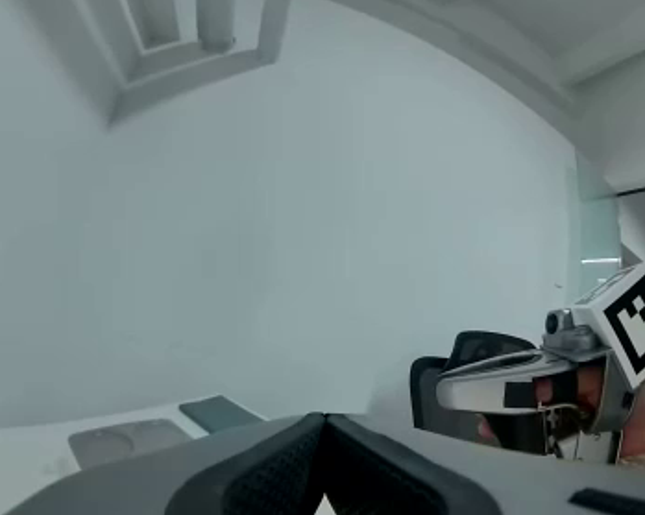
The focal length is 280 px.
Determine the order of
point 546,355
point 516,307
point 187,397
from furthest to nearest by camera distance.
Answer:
point 516,307 > point 187,397 > point 546,355

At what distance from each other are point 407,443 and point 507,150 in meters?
1.717

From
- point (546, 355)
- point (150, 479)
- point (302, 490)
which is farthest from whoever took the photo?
point (546, 355)

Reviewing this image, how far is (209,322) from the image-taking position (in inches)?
33.02

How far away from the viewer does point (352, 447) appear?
0.250 feet

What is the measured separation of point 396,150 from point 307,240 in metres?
0.543

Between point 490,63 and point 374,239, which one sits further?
point 490,63

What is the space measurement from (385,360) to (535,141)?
1.622 meters

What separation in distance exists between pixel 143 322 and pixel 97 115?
2.299 ft

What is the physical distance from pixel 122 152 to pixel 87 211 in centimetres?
23.1

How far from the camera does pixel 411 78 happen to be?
1.178 metres

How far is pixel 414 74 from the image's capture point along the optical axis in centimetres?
119.0

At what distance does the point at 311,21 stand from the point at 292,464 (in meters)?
1.521

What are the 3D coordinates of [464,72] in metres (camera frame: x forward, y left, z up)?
(1.310, -0.783, 1.037)

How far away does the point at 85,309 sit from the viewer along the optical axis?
0.723 m

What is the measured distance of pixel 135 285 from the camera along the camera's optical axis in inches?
30.83

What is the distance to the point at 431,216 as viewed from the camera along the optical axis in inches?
43.88

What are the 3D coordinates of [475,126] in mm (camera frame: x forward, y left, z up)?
(1266, -781, 682)

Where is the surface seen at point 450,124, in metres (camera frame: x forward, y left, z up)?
(1.209, -0.605, 0.643)

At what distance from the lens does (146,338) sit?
77.5 cm

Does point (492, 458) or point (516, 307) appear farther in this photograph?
point (516, 307)

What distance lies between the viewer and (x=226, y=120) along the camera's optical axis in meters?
0.919

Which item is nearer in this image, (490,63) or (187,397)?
(187,397)
